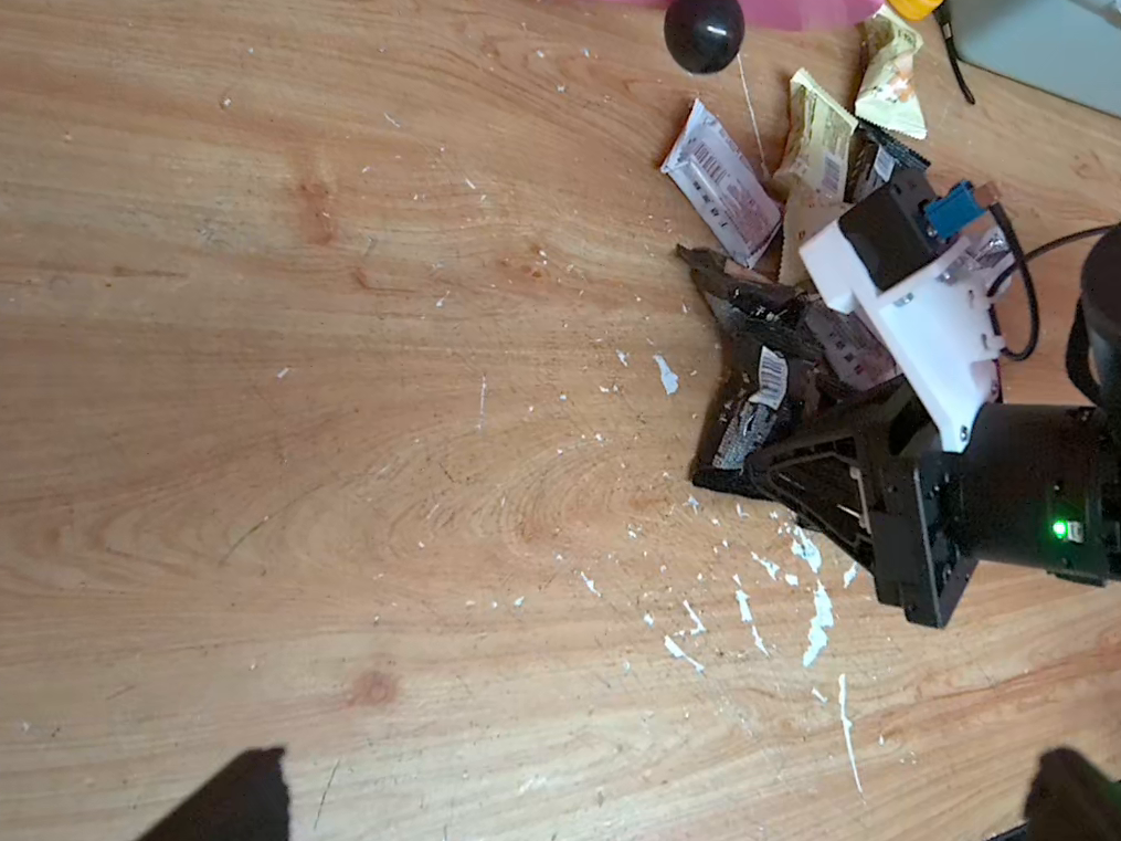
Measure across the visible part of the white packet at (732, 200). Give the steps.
Real size ≈ 7.3 cm
Endpoints: (680, 131), (769, 249)
Size in the image = √((769 - 680)² + (249 - 131)²) = 148 px
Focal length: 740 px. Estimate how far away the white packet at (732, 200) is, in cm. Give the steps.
Depth = focal length · real size / size in the image = 740 · 7.3 / 148 = 36.5 cm
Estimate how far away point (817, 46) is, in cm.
48.3
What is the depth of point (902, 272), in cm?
26.8
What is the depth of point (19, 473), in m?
0.218
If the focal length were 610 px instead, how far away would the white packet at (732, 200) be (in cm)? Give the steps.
Depth = focal length · real size / size in the image = 610 · 7.3 / 148 = 30.1 cm
